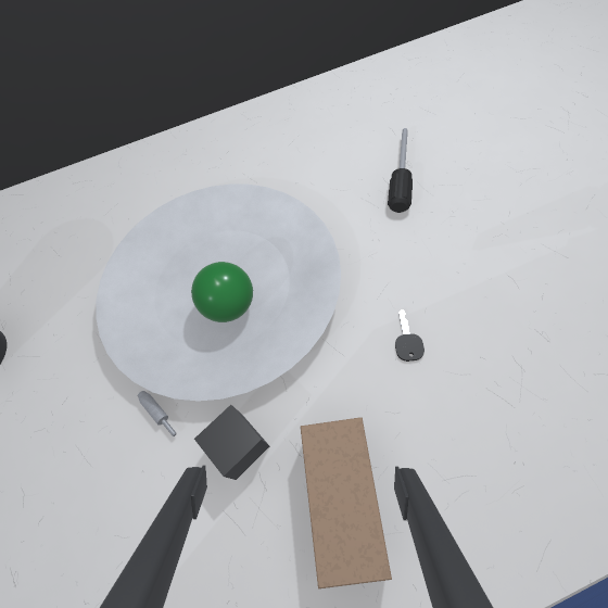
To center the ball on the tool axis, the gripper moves 2.8 inches left and 1.0 inches up.
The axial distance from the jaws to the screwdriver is 12.2 inches.
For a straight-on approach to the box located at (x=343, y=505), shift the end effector 1.1 inches right and 3.8 inches down.
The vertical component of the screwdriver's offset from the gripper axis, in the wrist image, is 4.8 inches up.
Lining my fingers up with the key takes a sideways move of 3.7 inches right.
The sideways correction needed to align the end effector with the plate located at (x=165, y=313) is 5.5 inches left.
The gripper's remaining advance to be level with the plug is 7.0 inches.
